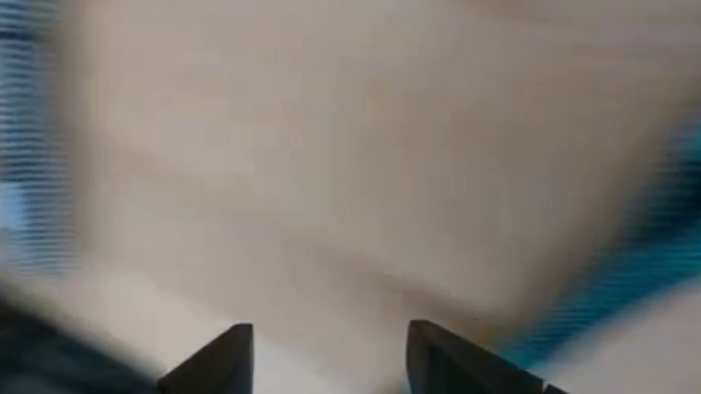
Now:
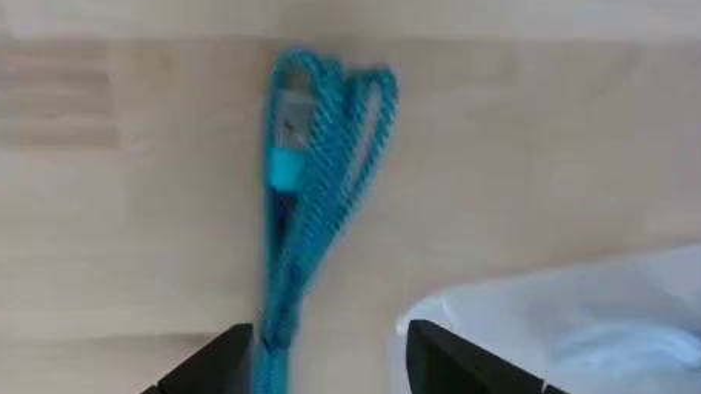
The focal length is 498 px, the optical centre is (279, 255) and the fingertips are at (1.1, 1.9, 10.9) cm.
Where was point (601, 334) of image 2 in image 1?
out of view
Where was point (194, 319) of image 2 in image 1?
[450, 277]
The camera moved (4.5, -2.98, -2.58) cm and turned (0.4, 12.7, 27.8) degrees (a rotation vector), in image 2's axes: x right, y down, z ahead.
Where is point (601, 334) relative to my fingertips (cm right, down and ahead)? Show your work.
Same point in image 1: out of view, so can't triangulate
Depth by eye ≈ 17.8 cm
Right of the camera = (x - centre x) · depth / focal length = (601 - 279) · 17.8 / 498 = 11.5 cm
Down from the camera = (y - centre y) · depth / focal length = (334 - 255) · 17.8 / 498 = 2.8 cm
From the fingertips = (right, down, depth) - fingertips = (11.5, 2.8, 17.8) - (1.1, 1.9, 10.9) = (10.4, 0.9, 6.9) cm
If I closed now, would that point be between the fingertips? no
